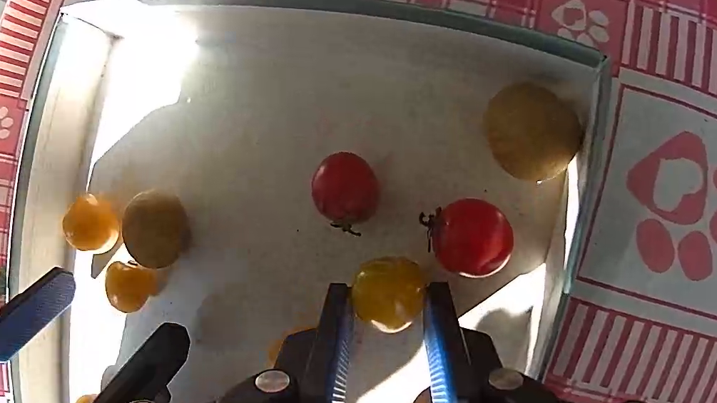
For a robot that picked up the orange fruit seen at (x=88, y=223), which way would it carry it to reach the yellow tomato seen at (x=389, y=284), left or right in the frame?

right

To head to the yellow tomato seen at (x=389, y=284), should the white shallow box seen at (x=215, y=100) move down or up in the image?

down

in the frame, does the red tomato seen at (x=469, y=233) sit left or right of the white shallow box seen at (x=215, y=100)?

right

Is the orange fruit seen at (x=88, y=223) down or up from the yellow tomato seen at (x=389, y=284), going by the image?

up

